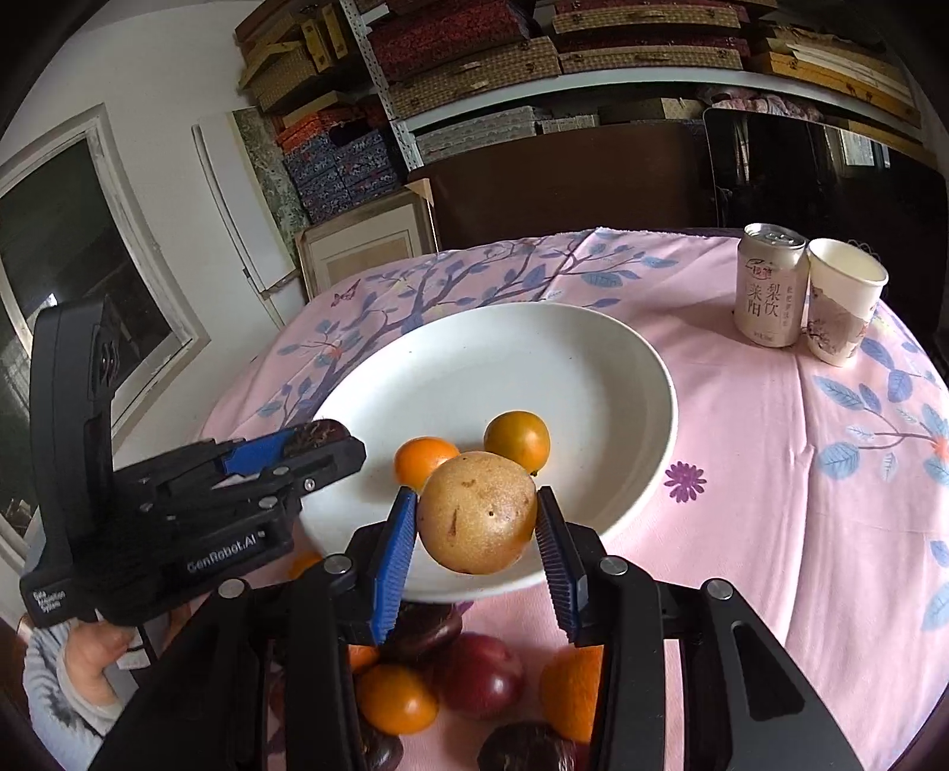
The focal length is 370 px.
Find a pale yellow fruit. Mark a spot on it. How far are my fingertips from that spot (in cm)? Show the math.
Where the fingertips would meet: pixel (480, 505), depth ≈ 12.9 cm
Pale yellow fruit: pixel (475, 512), depth ≈ 10.4 cm
Forward = object depth - fingertip depth = 10.4 - 12.9 = -2.5 cm
Right of the fingertips ≈ -0.2 cm
Down from the fingertips ≈ -0.5 cm
Total distance = sqrt(forward^2 + right^2 + down^2) = sqrt((-2.5)^2 + (-0.2)^2 + (-0.5)^2) = 2.6 cm
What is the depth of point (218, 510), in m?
0.095
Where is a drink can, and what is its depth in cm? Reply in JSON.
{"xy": [772, 263], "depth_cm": 18.4}
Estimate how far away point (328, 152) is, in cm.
110.6
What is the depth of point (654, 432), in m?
0.183
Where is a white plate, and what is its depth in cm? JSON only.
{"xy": [578, 368], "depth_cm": 26.9}
